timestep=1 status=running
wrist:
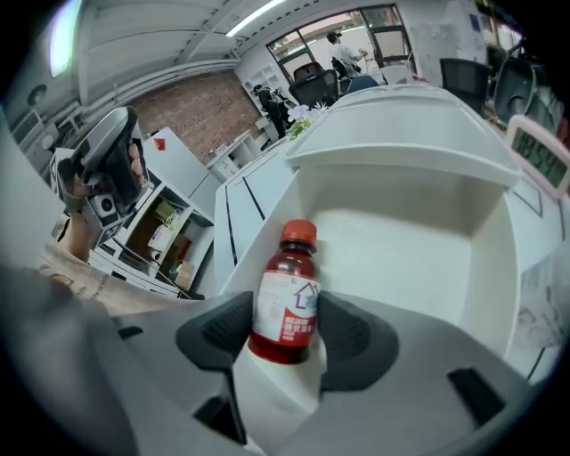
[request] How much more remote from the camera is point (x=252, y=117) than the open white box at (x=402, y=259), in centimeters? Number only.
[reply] 305.6
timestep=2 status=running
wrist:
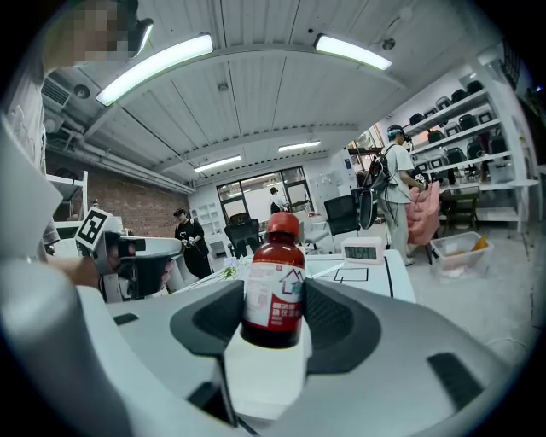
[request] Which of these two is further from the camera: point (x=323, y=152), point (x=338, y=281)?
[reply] point (x=323, y=152)
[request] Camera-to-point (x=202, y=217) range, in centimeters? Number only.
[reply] 415.7
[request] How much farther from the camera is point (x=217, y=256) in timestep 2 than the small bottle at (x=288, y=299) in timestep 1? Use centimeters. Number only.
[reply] 424.3
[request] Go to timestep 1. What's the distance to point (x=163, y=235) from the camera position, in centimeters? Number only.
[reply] 108.5
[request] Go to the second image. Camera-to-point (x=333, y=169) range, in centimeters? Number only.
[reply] 452.8
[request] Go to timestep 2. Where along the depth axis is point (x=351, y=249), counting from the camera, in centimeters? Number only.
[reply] 38.4
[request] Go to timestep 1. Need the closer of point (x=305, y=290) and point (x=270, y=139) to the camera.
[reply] point (x=305, y=290)
